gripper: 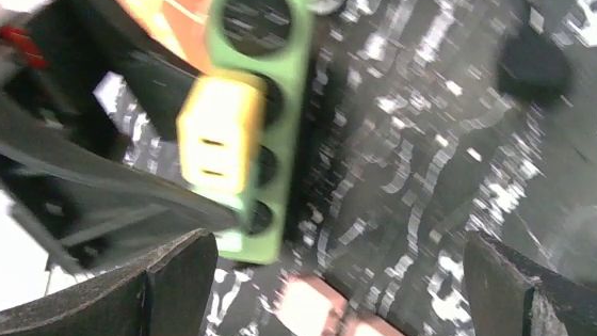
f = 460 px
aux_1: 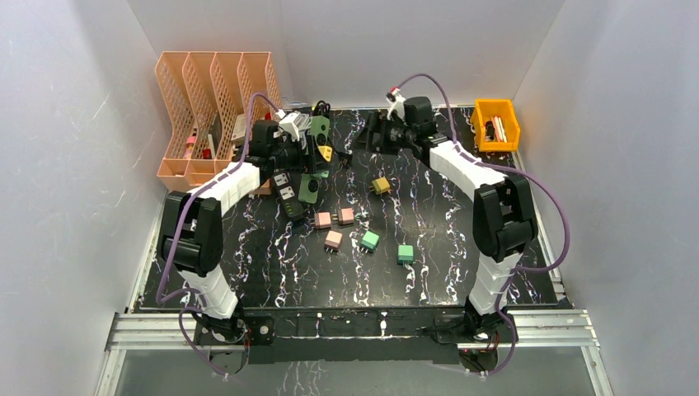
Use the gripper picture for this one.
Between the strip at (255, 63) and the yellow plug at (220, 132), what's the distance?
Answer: 4 cm
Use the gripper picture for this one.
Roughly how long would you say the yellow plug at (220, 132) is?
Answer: 6 cm
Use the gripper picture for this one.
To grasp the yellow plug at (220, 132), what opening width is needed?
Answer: 4 cm
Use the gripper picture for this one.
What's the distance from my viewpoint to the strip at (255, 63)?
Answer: 22 cm
